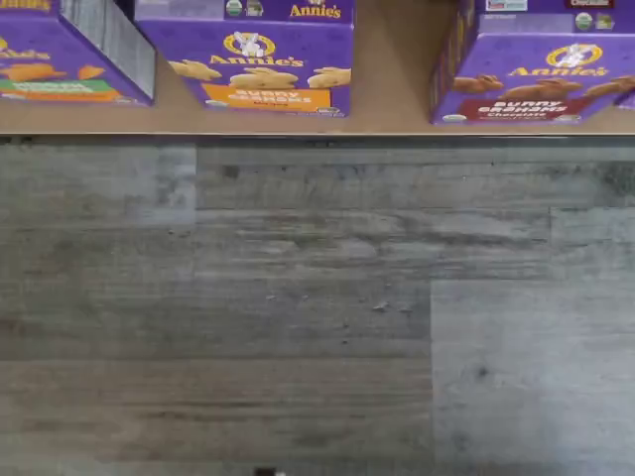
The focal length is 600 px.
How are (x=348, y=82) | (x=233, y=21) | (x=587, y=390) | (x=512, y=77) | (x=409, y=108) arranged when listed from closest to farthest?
(x=233, y=21) → (x=512, y=77) → (x=348, y=82) → (x=409, y=108) → (x=587, y=390)

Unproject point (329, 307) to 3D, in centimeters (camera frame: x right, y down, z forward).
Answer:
(0.4, 6.1, 62.2)

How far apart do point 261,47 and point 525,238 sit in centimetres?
35.7

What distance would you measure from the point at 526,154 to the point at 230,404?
1.321 ft

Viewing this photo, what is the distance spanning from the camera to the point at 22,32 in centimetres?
39.7

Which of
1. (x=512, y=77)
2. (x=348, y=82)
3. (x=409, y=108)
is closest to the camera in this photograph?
(x=512, y=77)

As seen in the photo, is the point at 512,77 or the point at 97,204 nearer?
the point at 512,77

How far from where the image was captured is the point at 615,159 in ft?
2.059

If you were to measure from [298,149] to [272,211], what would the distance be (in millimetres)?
72

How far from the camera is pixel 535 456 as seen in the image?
609mm

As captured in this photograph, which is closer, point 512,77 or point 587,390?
point 512,77

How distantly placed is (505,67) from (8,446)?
1.949 feet

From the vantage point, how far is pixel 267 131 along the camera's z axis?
1.866 ft

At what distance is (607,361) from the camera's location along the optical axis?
61.4 centimetres

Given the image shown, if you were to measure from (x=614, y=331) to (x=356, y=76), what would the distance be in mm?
366

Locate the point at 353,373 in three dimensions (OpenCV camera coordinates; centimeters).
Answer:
(2.9, 12.8, 61.7)

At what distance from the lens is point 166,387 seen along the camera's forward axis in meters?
0.620

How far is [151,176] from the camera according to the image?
24.97 inches

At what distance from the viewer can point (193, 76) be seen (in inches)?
18.48

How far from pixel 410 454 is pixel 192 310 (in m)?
0.267

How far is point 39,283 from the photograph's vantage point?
2.062ft

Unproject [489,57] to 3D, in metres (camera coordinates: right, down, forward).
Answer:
(0.108, -0.127, 0.398)
